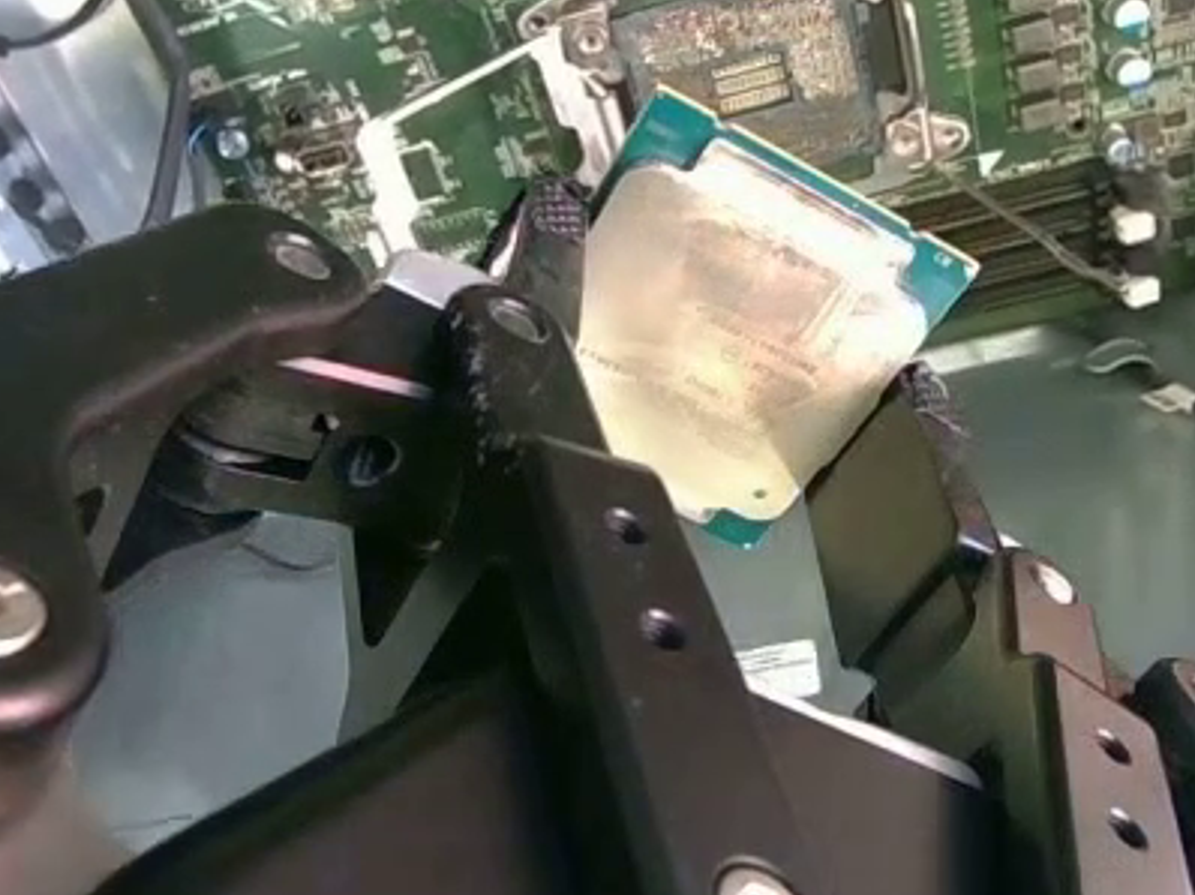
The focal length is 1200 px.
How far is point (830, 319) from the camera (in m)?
0.143
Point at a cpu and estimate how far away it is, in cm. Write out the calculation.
Pixel: (740, 322)
Opposite edges: (585, 247), (869, 410)
Size in pixels = sqrt((869 - 585)^2 + (410 - 247)^2) = 327 px
Real size: about 4.1 cm
Depth = focal length * real size / size in pixels = 1200 * 4.1 / 327 = 15.0 cm
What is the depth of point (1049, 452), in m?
0.304
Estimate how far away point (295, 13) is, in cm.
29.3
